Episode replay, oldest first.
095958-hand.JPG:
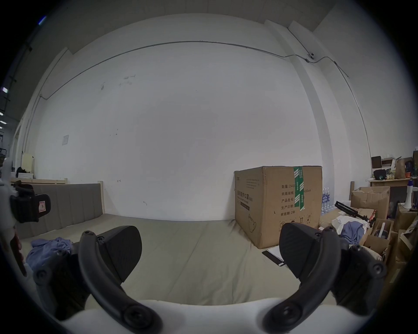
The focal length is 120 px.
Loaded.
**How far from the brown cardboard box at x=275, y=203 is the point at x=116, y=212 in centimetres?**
That's roughly 155.2 cm.

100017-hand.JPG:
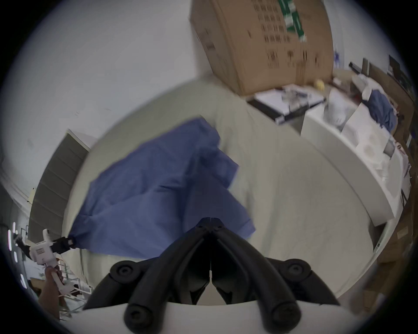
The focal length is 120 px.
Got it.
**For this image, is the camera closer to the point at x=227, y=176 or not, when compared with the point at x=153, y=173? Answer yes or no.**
Yes

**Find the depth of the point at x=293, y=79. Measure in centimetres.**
Roughly 32.8 cm from the viewpoint.

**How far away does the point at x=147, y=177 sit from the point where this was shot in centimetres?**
Estimated at 30.1 cm.

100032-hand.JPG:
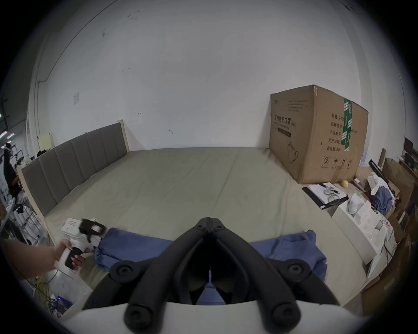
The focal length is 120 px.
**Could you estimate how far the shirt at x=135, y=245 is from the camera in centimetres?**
28.1 cm or so.

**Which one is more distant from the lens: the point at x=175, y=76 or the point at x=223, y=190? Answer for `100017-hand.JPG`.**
The farther one is the point at x=175, y=76.

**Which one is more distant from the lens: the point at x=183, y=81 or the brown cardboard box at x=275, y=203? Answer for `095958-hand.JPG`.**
That would be the point at x=183, y=81.

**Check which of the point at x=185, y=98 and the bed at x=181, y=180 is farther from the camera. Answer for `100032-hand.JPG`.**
The point at x=185, y=98 is deeper.

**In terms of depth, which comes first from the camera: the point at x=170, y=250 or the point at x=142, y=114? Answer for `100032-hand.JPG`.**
Should be the point at x=170, y=250.

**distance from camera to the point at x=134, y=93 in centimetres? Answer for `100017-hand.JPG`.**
Depth: 75.8 cm.

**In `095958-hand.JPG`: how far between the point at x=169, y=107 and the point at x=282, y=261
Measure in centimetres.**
162.2 cm

